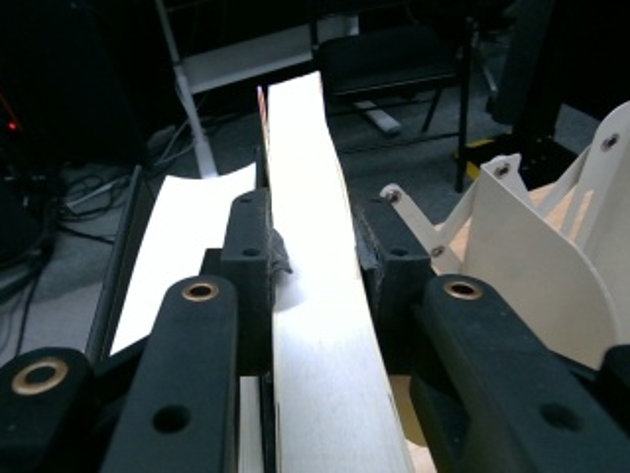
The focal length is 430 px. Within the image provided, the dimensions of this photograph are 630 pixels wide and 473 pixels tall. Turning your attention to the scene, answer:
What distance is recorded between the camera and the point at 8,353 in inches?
44.59

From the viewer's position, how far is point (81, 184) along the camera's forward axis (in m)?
1.690

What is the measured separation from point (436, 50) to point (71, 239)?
4.514 feet

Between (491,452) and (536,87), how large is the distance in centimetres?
140.0

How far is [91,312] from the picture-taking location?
1218 mm

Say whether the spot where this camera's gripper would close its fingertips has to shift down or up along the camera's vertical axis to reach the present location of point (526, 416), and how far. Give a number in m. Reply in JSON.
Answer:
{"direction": "down", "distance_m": 0.019}

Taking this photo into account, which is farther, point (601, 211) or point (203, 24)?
point (203, 24)

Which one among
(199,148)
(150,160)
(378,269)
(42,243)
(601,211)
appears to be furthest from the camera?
(199,148)

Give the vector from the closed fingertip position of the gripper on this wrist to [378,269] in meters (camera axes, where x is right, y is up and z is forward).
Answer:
(0.012, -0.004, -0.028)

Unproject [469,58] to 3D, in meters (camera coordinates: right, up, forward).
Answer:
(0.438, 0.510, 1.257)

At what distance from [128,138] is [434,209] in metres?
1.101

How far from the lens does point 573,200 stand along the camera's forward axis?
0.264 metres

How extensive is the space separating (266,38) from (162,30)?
41.9 centimetres

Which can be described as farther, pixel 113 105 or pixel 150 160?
pixel 150 160

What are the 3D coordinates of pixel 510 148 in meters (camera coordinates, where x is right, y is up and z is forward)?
(0.640, 0.288, 1.460)

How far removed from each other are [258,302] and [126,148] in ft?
5.431

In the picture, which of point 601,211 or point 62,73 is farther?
point 62,73

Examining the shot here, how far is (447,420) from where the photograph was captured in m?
0.069

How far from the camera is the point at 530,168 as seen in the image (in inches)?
54.71

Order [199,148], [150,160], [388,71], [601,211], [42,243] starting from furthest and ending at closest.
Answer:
[199,148], [150,160], [42,243], [388,71], [601,211]

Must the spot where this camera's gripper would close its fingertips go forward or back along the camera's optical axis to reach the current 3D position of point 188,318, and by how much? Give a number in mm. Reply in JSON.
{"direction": "back", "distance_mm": 46}

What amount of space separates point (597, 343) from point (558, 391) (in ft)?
0.540

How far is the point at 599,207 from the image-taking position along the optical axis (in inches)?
10.59

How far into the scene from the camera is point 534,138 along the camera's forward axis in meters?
1.358

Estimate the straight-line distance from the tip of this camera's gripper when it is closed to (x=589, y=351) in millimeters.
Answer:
156

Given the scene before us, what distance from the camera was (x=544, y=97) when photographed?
4.156 ft

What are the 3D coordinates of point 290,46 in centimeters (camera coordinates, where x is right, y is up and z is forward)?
(-10.6, 79.8, 178.7)
